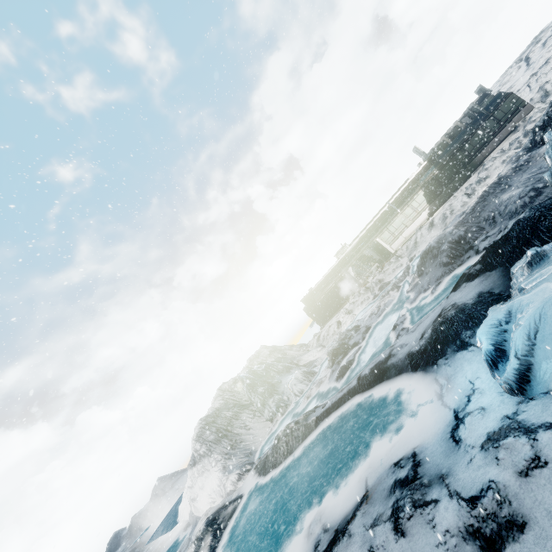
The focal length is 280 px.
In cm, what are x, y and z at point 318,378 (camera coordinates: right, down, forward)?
(367, 878, 2372)

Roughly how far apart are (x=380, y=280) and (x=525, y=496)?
27.0m

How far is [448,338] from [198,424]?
24597 mm

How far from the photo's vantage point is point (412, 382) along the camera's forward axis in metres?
11.0

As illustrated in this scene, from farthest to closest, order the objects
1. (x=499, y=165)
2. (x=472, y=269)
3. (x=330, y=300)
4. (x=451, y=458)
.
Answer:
1. (x=330, y=300)
2. (x=499, y=165)
3. (x=472, y=269)
4. (x=451, y=458)

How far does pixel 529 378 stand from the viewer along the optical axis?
623cm

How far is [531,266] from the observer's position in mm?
8312

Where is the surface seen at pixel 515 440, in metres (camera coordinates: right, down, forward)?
(4.67, 3.21, 5.39)

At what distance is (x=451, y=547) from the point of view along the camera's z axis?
4984 millimetres

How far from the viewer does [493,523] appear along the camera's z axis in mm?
4715

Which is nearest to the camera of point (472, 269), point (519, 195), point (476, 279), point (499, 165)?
point (476, 279)

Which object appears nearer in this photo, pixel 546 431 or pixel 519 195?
pixel 546 431

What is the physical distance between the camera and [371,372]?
555 inches

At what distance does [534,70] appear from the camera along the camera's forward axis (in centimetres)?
3541

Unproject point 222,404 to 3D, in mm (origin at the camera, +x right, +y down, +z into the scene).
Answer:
(-5945, 14125, 30438)

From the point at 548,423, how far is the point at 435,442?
3091 mm

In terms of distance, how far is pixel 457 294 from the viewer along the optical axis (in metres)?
12.2

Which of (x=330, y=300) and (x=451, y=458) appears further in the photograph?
(x=330, y=300)

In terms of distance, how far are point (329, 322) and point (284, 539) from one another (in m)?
27.8

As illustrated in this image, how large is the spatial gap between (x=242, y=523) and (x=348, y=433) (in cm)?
838

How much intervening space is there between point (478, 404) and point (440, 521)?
3007 millimetres

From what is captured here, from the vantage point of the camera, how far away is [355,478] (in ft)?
31.3

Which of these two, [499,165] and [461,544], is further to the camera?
[499,165]
